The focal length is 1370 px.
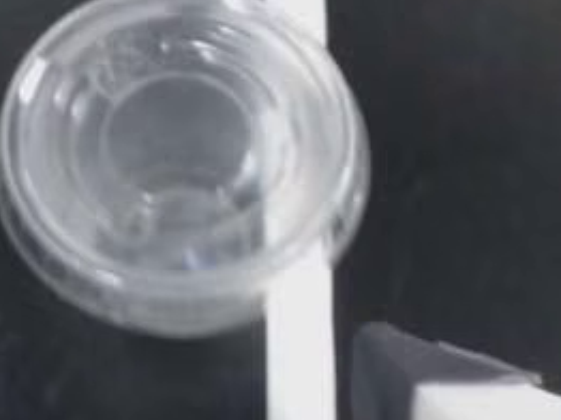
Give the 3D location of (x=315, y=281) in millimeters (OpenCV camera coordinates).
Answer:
(5, 10, 189)

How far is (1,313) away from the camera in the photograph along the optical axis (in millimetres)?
186

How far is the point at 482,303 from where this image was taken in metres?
0.189

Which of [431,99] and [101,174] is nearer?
[101,174]

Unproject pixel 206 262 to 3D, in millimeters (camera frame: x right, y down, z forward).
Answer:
(-9, 6, 157)

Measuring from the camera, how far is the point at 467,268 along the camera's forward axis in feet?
0.628

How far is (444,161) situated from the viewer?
0.198 meters

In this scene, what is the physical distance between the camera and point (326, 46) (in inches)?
8.11

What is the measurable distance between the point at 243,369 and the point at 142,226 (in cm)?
3.3

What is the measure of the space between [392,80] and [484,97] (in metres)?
0.014

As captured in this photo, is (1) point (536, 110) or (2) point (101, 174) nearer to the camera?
(2) point (101, 174)

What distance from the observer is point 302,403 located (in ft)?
0.596

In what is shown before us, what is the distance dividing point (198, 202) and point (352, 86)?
1.90 inches

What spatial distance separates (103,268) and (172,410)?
1.32 inches

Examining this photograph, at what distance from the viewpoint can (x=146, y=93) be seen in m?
0.168

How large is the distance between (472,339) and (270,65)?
0.048m

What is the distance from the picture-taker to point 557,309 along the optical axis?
7.45 inches

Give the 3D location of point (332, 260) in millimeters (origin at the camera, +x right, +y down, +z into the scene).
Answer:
(7, 7, 191)

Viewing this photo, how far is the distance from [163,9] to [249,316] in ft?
0.143

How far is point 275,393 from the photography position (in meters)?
0.182
